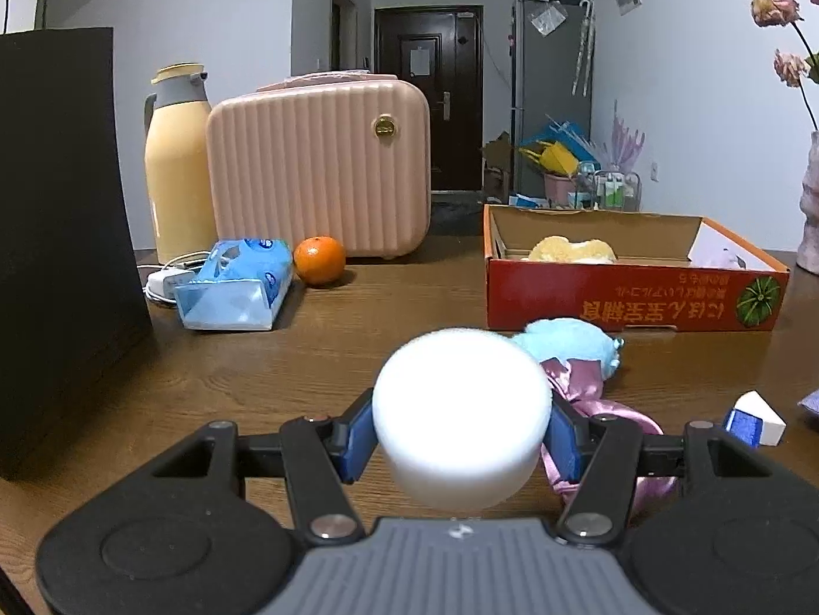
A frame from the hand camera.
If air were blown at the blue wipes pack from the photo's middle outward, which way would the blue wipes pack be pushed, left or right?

left

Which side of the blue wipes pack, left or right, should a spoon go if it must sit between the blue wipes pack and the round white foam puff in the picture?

right

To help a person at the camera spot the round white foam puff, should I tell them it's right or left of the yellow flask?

right

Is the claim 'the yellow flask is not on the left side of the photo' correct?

no

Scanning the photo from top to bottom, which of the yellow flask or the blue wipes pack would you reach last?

the blue wipes pack

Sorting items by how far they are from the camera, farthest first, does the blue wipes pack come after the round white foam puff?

no

